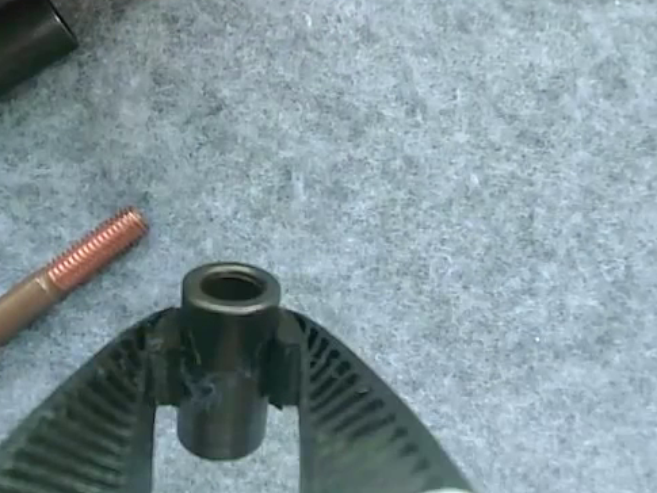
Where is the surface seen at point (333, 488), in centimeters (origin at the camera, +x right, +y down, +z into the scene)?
(0.1, 3.2, 8.4)

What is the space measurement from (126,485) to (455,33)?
0.453ft

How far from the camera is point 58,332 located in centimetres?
15.4

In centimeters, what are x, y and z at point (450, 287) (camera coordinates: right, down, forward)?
(3.1, 1.1, 16.4)

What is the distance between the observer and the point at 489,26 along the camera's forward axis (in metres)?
0.169

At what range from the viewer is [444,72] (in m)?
0.167

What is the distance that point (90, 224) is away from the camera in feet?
0.512

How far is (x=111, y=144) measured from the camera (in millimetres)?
158

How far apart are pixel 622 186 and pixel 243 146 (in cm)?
10.0

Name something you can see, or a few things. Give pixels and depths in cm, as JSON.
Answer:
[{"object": "black sleeve", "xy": [224, 367], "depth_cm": 11.0}]

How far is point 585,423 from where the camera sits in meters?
0.165

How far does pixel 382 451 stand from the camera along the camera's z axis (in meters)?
0.090

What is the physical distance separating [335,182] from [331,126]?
1.5 centimetres

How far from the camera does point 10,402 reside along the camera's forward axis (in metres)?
0.152

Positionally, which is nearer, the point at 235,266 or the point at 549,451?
the point at 235,266

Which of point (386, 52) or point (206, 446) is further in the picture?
point (386, 52)

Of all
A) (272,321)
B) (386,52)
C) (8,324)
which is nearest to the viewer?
(272,321)

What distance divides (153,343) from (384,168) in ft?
0.263
